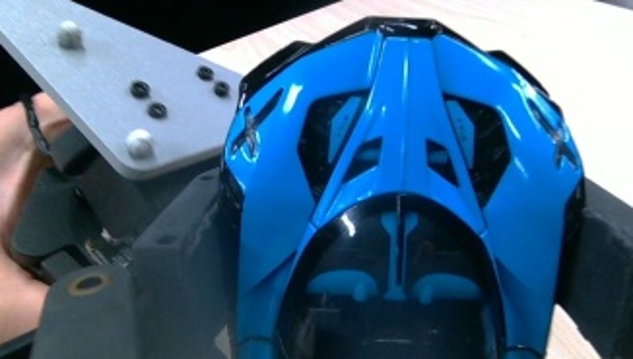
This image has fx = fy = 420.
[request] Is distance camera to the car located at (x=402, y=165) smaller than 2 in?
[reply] no
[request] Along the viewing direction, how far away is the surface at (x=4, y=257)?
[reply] 13.5 cm
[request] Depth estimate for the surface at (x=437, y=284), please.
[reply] 7.0 cm
